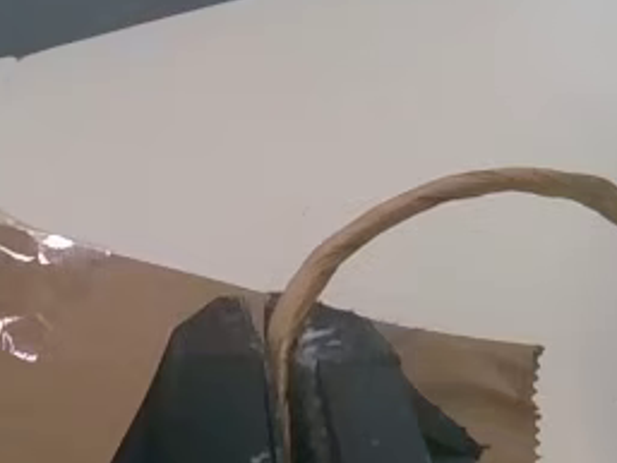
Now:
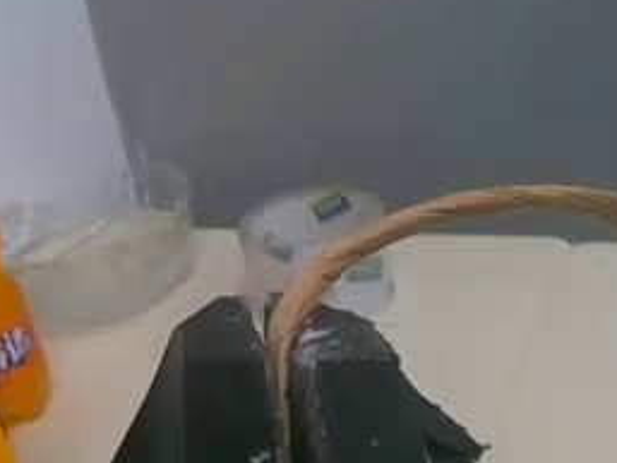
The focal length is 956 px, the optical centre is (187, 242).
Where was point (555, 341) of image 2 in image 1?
out of view
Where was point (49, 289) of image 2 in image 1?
out of view
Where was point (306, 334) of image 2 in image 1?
on the gripper
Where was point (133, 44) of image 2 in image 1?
out of view
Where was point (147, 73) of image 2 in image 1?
out of view
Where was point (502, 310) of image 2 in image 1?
out of view
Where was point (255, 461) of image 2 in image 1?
on the gripper
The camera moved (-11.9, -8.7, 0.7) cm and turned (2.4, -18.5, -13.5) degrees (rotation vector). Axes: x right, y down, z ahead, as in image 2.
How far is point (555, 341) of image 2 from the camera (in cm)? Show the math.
Same point in image 1: out of view, so can't triangulate
Depth by eye ≈ 49.1 cm
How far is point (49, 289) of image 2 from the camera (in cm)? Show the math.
Same point in image 1: out of view, so can't triangulate
Depth by eye ≈ 60.8 cm
